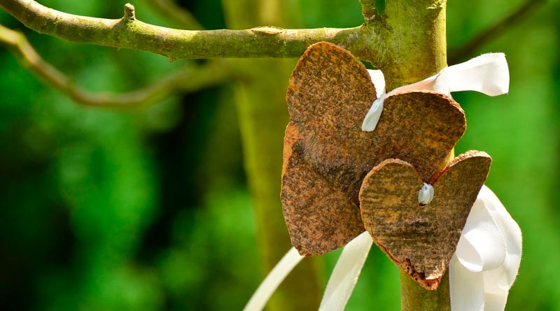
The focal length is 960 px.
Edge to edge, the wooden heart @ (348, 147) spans 7.6 centimeters.
